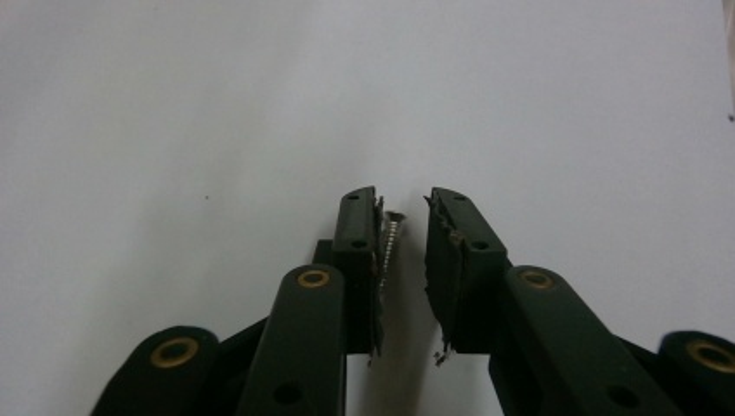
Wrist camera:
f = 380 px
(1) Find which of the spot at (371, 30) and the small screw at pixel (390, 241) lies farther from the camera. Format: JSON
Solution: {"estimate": "spot at (371, 30)"}
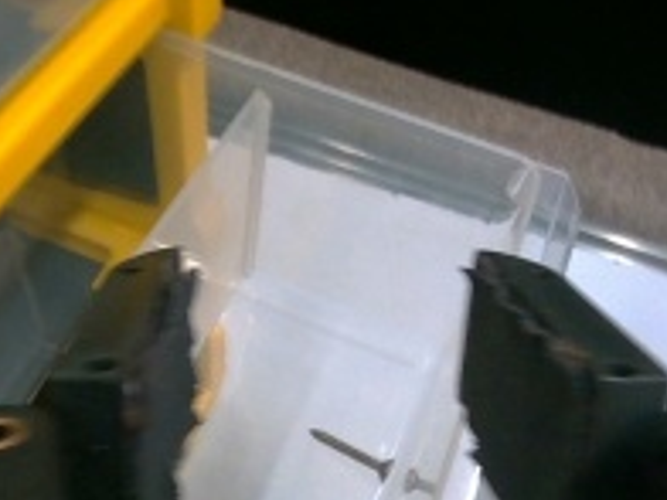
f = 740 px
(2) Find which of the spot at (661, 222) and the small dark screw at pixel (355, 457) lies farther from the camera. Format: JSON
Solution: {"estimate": "spot at (661, 222)"}
